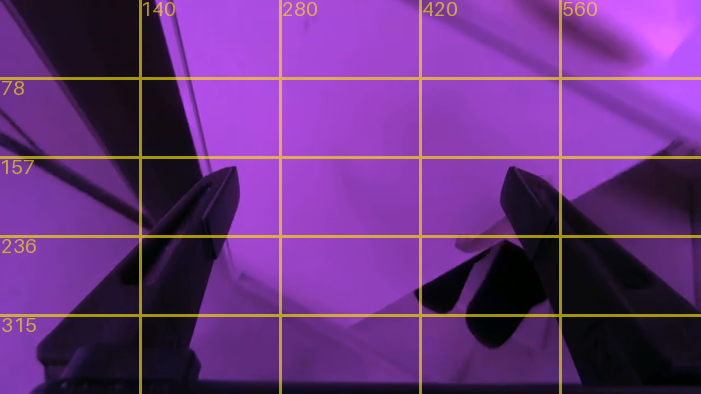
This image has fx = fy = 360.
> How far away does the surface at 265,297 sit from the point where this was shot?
69 centimeters.
